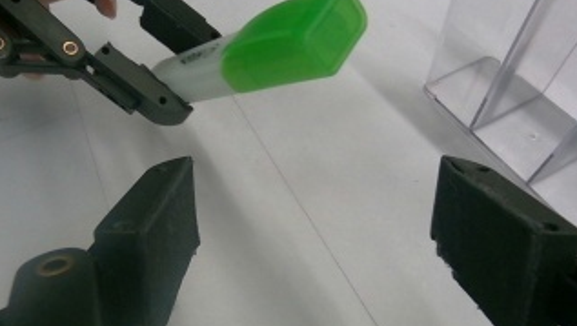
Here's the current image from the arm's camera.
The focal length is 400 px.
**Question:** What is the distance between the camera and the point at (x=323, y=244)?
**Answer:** approx. 19.4 cm

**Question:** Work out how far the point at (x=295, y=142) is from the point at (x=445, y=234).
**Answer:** approx. 14.1 cm

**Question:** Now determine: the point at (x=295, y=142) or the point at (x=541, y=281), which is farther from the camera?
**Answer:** the point at (x=295, y=142)

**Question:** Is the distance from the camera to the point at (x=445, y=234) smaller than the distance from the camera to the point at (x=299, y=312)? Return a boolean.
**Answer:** true

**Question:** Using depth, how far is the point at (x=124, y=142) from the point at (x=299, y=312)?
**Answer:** approx. 14.4 cm

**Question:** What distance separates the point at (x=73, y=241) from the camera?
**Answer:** approx. 20.2 cm

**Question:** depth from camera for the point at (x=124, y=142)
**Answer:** approx. 23.7 cm

